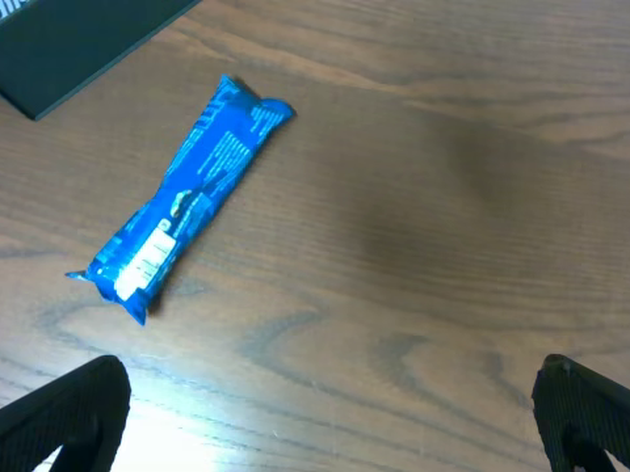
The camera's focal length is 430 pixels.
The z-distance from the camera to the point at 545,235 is 33 centimetres.
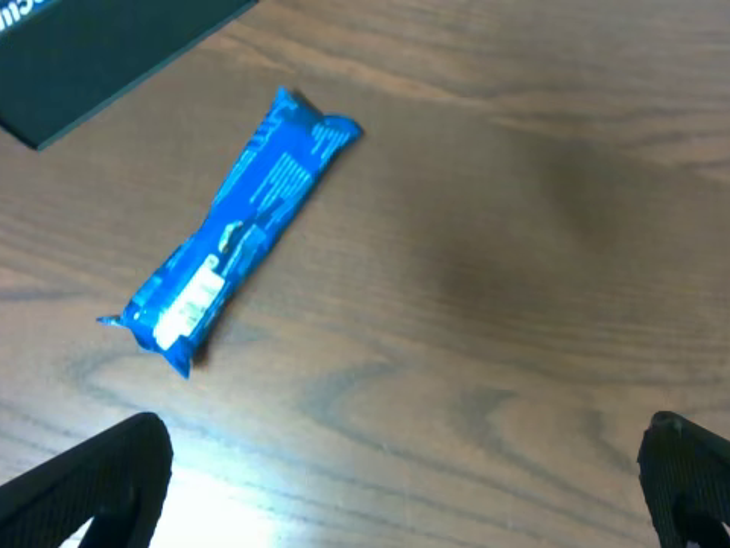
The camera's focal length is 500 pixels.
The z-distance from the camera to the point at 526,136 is 34 centimetres.
